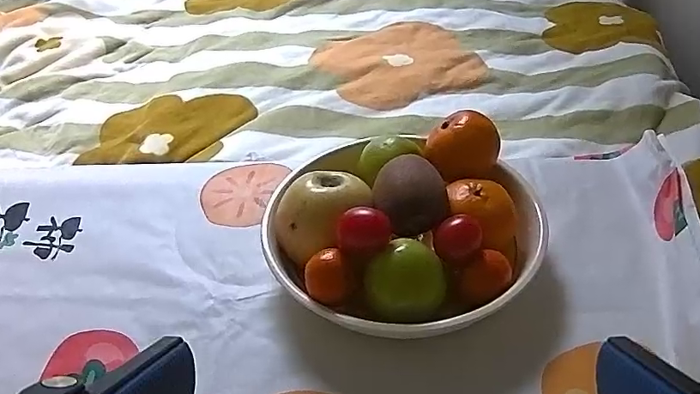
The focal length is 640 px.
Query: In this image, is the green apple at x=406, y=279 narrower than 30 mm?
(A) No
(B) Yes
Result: (A) No
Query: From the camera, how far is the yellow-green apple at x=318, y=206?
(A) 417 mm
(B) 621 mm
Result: (A) 417 mm
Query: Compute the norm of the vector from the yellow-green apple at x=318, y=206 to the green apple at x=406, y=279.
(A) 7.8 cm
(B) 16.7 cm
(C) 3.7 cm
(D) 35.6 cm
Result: (A) 7.8 cm
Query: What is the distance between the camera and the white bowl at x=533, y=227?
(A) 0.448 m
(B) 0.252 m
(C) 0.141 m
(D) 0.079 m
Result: (A) 0.448 m
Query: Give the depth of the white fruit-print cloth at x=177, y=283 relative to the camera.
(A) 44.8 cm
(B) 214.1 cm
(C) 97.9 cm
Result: (A) 44.8 cm
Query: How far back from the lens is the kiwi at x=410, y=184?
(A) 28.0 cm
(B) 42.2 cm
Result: (B) 42.2 cm
